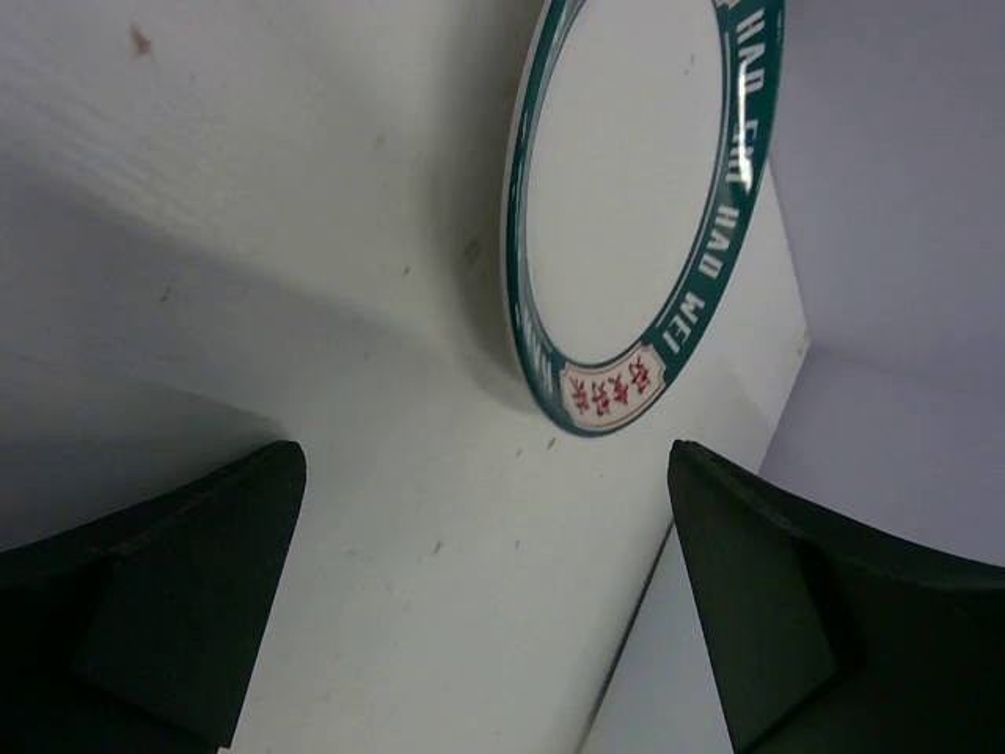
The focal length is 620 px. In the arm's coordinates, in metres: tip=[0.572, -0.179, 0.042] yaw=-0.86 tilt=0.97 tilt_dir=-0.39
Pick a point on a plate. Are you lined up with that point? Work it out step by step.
Plate: pixel (644, 118)
Where the gripper would land, going straight down: (382, 406)
Offset right in the picture ≈ 0.134 m
Offset up in the picture ≈ 0.063 m
Picture right, in the arm's axes = (cos(yaw), sin(yaw)) = (cos(-0.86), sin(-0.86)) = (0.652, -0.758)
Picture up, in the arm's axes = (-sin(yaw), cos(yaw)) = (0.758, 0.652)
Move = offset right · picture right + offset up · picture up = 0.134 · (0.652, -0.758) + 0.063 · (0.758, 0.652) = (0.135, -0.060) m
Target = tip + move = (0.572, -0.179) + (0.135, -0.060) = (0.707, -0.239) m
Length of the move = √(0.135² + (-0.060)²) = 0.148 m
Lined up (within 0.02 m)? 0.148 ≥ 0.02, so no
